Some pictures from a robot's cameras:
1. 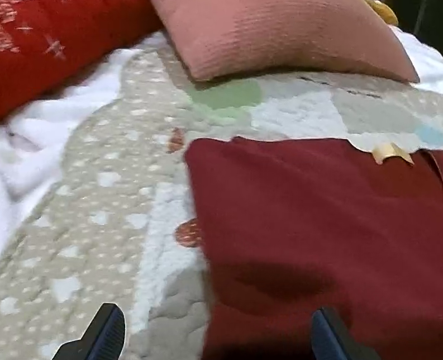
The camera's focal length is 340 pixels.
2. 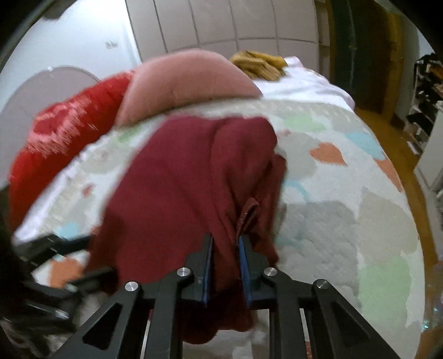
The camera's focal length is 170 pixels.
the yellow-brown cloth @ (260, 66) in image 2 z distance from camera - 54cm
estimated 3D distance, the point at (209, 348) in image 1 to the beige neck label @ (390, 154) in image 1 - 25cm
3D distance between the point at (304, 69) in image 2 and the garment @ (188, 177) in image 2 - 98cm
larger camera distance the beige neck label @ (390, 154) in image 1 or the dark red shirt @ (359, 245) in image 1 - The beige neck label
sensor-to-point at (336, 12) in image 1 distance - 40cm
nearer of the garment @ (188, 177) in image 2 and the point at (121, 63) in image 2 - The garment @ (188, 177) in image 2
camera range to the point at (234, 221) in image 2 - 11cm
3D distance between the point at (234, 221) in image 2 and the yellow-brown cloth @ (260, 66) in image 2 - 70cm
